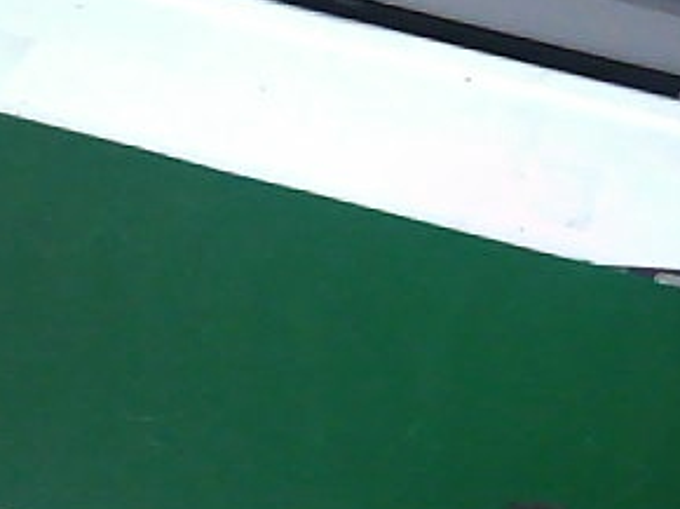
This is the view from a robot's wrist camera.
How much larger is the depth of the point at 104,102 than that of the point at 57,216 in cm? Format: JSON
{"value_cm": 15.2}

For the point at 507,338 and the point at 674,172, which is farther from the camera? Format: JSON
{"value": "point at 674,172"}

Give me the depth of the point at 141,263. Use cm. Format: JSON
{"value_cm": 38.8}

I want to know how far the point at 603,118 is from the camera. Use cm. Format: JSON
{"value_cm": 55.0}

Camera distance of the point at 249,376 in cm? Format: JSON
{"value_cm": 35.7}

